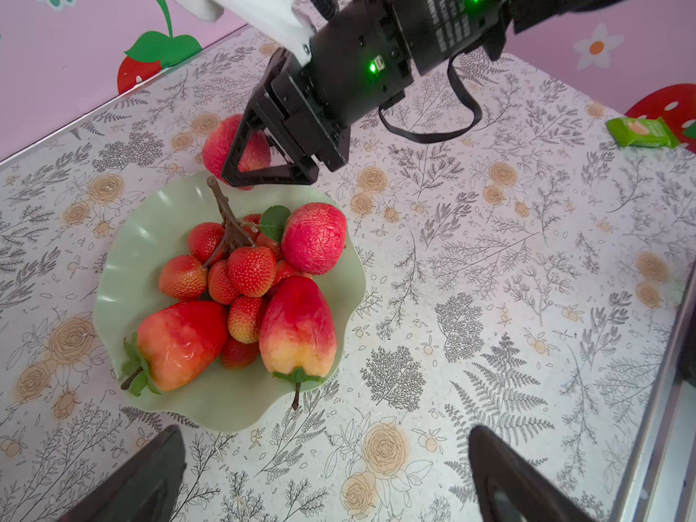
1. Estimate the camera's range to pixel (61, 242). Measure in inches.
approximately 11.9 inches
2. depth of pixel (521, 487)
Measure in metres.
approximately 0.069 metres
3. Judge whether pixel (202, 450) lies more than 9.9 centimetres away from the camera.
yep
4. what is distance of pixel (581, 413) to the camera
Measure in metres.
approximately 0.291 metres
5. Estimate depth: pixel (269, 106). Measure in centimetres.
approximately 17.1 centimetres
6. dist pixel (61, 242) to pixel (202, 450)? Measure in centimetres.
approximately 26.5 centimetres
